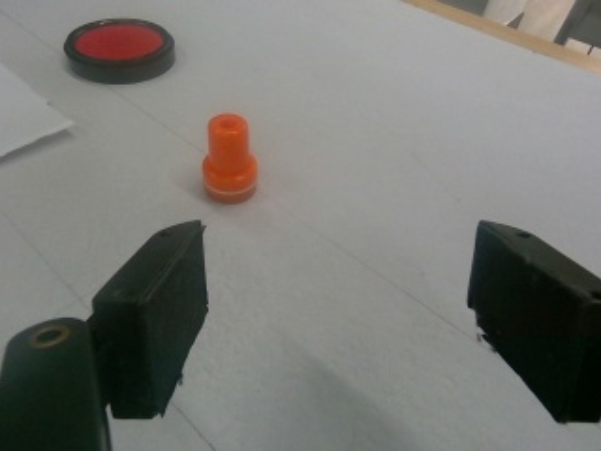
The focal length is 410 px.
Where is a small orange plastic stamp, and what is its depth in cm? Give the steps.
Pixel: (228, 160)
Edge pixels: (230, 113), (230, 203)
Size in pixels = 203 − 113 = 90 px
True size ≈ 4.1 cm
Depth = focal length × true size ÷ size in pixels = 410 × 4.1 ÷ 90 = 18.7 cm
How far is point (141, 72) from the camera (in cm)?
25.7
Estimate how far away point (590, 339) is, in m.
0.067
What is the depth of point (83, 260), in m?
0.168
